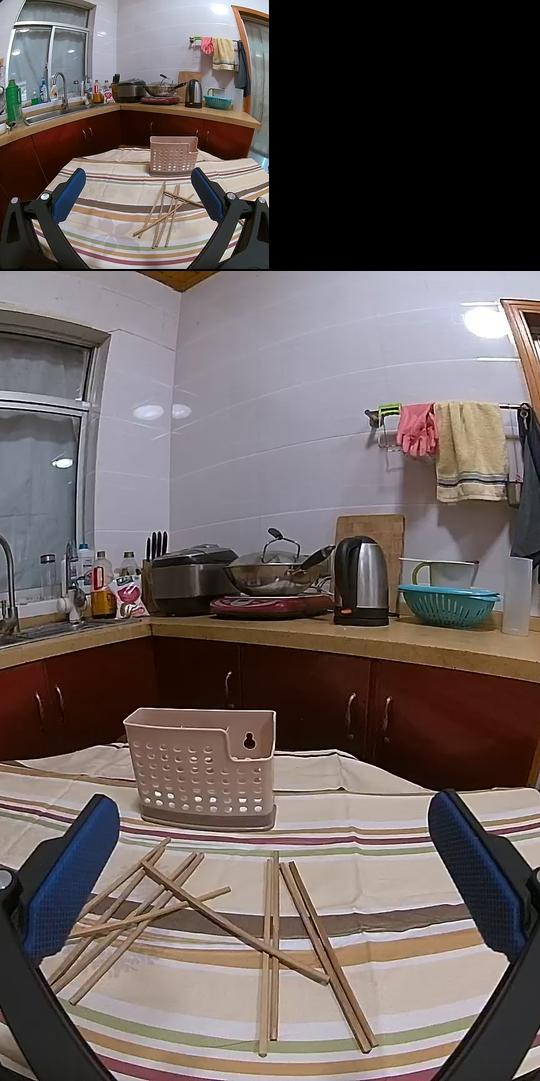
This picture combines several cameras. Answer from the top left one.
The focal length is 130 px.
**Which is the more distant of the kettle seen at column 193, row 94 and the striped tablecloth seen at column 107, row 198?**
the kettle

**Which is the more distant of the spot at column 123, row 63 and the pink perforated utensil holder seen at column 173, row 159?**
the spot at column 123, row 63

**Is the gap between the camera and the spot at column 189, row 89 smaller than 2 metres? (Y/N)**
Y

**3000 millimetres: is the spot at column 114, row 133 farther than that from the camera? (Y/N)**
N

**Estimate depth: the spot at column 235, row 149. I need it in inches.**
26.0 inches

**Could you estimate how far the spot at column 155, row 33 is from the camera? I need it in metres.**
1.220 metres

